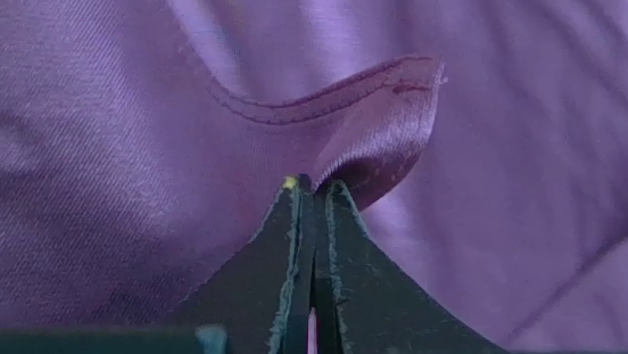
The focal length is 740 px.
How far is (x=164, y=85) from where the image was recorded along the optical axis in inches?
6.86

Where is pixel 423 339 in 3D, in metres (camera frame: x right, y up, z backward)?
(0.011, -0.017, -0.078)

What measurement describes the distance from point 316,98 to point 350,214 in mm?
85

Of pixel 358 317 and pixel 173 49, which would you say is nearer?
pixel 358 317

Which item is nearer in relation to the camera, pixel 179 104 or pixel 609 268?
pixel 179 104

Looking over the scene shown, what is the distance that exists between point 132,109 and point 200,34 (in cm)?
3.4

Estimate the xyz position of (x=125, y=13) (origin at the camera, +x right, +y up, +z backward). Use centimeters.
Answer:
(-4.4, 3.8, -17.0)

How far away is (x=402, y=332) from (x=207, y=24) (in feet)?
0.430

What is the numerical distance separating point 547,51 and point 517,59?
0.088 feet

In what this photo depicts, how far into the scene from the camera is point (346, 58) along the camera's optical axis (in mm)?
226

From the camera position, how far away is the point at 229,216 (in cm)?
17.9

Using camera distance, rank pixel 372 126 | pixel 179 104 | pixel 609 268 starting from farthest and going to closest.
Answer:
pixel 609 268 → pixel 179 104 → pixel 372 126

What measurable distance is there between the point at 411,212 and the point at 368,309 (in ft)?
0.494

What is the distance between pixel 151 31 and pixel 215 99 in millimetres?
23

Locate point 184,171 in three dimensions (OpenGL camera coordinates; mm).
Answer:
(-30, 2, -172)

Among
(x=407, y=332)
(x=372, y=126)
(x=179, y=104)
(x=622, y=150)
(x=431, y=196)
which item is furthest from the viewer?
(x=622, y=150)

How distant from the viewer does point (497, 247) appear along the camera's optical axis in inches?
10.30

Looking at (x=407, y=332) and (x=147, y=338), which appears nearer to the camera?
(x=147, y=338)

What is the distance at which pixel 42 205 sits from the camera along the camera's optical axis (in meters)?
0.148

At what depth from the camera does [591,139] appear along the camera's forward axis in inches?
12.83

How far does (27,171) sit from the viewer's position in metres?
0.147

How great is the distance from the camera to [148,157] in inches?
6.51

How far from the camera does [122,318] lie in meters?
0.159
